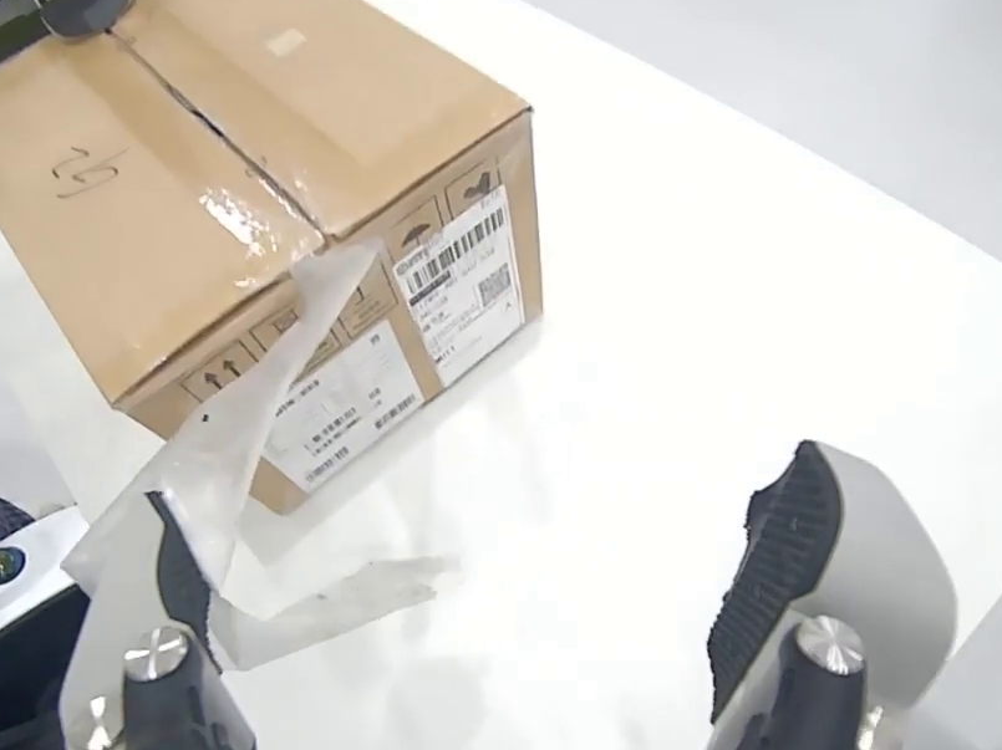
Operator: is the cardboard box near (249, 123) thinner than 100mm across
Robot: no
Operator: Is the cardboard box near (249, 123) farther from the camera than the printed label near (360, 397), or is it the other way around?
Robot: the printed label
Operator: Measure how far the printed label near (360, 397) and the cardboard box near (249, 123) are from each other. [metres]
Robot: 0.16m
